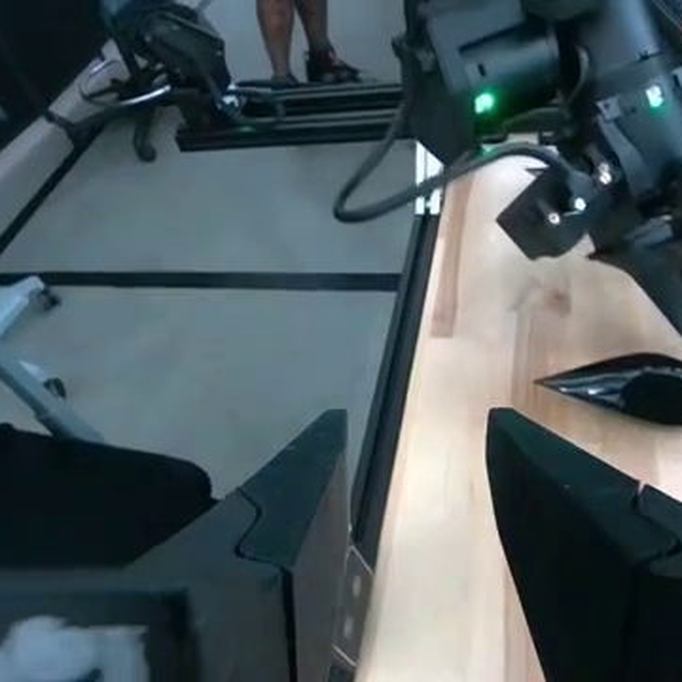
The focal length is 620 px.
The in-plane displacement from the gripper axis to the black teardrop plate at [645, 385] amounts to 13.6 centimeters right and 8.7 centimeters down.
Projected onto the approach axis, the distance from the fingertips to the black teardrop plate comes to 21.0 centimeters.
